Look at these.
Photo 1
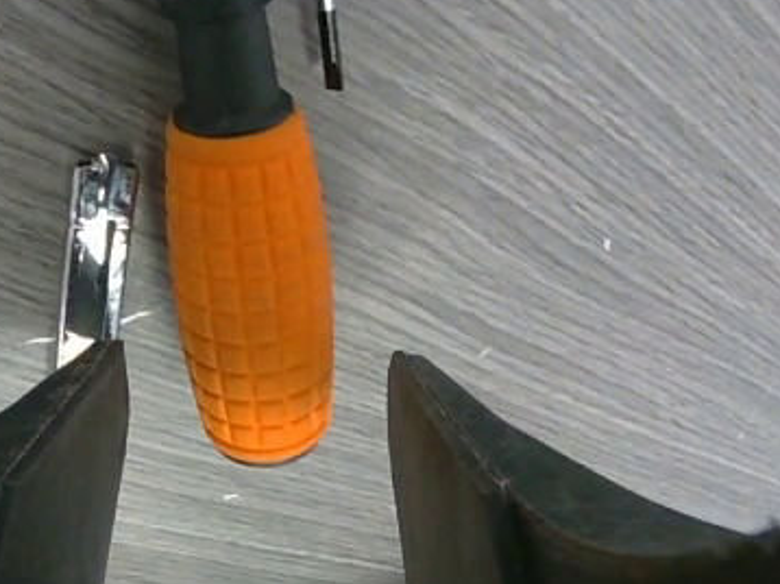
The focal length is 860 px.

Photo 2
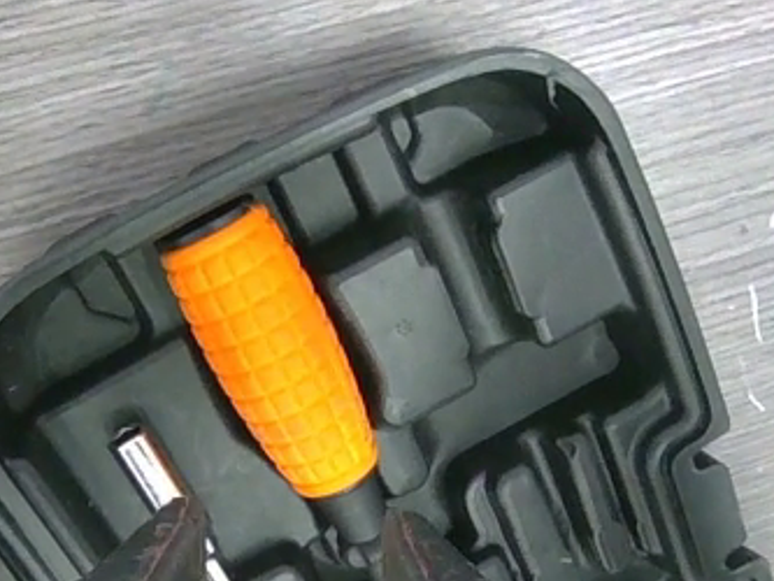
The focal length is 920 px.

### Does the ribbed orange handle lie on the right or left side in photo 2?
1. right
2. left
2

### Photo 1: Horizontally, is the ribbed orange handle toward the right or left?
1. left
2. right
1

